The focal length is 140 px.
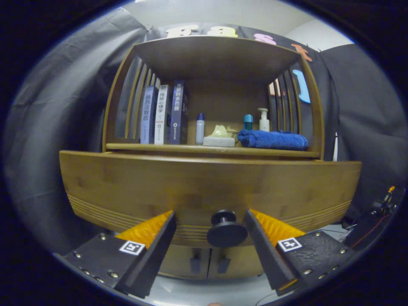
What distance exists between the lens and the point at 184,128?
53.4 centimetres

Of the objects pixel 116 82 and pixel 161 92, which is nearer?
pixel 116 82

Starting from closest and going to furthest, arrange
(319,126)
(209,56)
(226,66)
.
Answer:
(319,126)
(209,56)
(226,66)

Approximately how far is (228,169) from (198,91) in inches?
23.06

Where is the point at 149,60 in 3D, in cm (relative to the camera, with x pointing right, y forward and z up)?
(-21.7, 39.7, 41.6)

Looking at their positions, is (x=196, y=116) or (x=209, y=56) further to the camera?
(x=196, y=116)

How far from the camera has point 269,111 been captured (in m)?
0.584

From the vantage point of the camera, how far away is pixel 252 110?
0.609 m

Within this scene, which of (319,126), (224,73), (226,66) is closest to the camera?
(319,126)

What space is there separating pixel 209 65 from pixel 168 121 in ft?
1.063

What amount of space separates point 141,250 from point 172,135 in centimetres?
42.4

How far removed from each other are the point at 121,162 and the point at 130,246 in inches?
4.70

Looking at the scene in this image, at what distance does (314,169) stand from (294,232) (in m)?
0.120

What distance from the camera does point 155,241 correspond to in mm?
78

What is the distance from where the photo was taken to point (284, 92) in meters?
0.441

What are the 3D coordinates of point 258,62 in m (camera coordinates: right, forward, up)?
(0.206, 0.395, 0.409)

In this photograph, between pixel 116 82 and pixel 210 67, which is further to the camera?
pixel 210 67

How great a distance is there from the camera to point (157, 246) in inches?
2.92

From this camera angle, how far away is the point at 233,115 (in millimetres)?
611

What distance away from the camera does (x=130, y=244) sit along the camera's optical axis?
0.063 m

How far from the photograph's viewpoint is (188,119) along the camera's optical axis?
59.3 cm

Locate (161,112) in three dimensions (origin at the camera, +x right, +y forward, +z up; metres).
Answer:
(-0.147, 0.450, 0.162)

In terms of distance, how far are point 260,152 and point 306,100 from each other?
2.575 feet
